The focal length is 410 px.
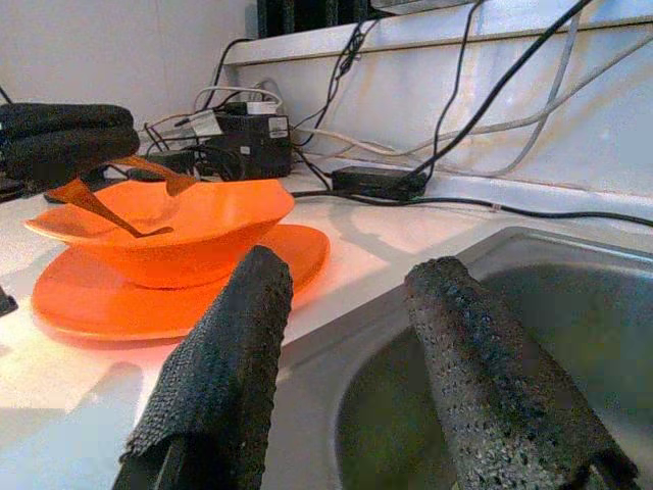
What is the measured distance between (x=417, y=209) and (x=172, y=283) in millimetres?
337

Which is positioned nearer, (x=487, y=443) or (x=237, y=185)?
(x=487, y=443)

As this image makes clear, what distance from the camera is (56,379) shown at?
21.9 cm

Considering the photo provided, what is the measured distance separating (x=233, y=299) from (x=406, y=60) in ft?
1.849

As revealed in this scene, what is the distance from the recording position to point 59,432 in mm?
185

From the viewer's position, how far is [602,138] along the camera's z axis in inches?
16.74

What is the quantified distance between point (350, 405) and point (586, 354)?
0.910 ft

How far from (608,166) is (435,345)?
0.456 meters

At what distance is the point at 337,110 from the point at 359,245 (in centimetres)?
34.8

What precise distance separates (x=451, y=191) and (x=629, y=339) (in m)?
0.265

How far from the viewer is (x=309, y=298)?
0.998ft

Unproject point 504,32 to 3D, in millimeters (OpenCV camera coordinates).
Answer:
(200, -232, 453)

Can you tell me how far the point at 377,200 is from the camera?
570mm

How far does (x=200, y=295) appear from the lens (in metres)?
0.284

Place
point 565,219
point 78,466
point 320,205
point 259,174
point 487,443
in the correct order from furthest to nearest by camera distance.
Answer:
point 259,174 > point 320,205 > point 565,219 > point 78,466 > point 487,443

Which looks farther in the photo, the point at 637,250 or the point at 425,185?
the point at 425,185

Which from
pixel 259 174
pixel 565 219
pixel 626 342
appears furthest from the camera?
pixel 259 174

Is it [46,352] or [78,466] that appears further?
[46,352]

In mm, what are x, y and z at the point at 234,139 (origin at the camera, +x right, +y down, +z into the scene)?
(-157, -173, 701)

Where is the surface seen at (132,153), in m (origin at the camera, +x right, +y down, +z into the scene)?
(-0.107, -0.047, 0.224)

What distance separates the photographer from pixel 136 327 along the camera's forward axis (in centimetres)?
24.4

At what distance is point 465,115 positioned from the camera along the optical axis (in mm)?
518

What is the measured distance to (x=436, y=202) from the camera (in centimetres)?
52.5
